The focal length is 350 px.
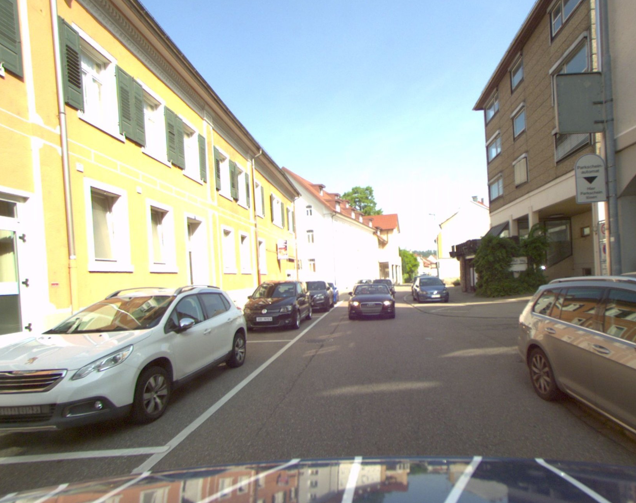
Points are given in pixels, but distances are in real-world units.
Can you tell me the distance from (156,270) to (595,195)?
10.7m

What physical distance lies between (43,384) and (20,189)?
4.70m

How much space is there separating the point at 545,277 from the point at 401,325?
15899 mm

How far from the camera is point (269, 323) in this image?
35.5ft

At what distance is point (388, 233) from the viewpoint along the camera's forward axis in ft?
199

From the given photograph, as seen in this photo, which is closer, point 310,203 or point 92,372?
point 92,372

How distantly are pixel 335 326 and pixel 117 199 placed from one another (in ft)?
24.3

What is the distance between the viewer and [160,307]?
526 cm

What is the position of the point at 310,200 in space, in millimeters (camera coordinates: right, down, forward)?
(-637, -5510, 40086)

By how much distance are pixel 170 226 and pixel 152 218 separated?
51 centimetres

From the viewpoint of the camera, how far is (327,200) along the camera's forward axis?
133ft

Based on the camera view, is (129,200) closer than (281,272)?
Yes

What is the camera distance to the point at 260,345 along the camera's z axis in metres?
9.67

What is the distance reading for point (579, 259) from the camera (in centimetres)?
2107

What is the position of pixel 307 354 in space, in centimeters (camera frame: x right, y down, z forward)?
(-20, 235, 793)

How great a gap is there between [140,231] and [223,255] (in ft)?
17.2

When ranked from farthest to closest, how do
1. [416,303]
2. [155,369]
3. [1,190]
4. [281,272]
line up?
[281,272]
[416,303]
[1,190]
[155,369]

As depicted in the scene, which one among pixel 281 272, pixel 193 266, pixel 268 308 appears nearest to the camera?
pixel 268 308

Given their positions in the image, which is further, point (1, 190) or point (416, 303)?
point (416, 303)

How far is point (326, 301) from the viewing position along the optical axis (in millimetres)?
16773

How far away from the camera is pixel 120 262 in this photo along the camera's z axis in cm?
913

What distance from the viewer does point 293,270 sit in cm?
2738

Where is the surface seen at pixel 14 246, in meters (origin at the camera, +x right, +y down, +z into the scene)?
(-5.10, -0.05, 6.70)
